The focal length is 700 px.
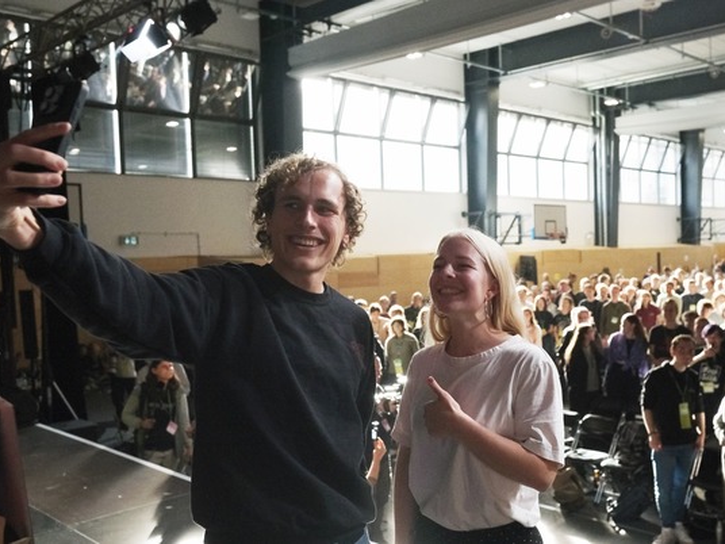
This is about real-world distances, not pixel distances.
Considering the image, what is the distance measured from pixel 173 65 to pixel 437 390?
42.5 ft

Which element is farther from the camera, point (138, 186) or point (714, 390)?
point (138, 186)

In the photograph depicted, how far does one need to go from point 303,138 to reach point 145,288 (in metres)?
14.0

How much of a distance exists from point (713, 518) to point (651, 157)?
22218mm

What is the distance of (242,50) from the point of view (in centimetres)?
1393

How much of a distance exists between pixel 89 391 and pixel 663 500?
9.24m

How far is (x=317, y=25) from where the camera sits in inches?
565

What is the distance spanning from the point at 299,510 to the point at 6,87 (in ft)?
30.6

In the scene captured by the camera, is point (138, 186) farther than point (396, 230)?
No

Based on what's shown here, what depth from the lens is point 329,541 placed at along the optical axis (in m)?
1.45

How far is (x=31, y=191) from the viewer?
1.00 metres

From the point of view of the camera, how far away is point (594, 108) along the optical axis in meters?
21.6

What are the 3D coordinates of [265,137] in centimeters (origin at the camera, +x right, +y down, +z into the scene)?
(-197, -274, 1434)

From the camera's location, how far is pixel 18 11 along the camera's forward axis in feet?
37.3

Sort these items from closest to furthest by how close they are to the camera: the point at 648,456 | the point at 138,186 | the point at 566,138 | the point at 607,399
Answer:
the point at 648,456
the point at 607,399
the point at 138,186
the point at 566,138

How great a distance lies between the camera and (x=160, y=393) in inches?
234

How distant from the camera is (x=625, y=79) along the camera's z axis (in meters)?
20.0

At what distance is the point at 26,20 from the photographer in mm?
11554

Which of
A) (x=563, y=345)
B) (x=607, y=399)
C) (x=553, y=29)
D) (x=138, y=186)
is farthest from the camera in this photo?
(x=553, y=29)

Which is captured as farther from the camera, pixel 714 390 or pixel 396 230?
pixel 396 230

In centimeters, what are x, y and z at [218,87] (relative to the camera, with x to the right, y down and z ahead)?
(-285, -366, 1400)

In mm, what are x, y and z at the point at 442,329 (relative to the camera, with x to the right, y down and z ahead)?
(237, 169, 2060)

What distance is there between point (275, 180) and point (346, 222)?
0.66 ft
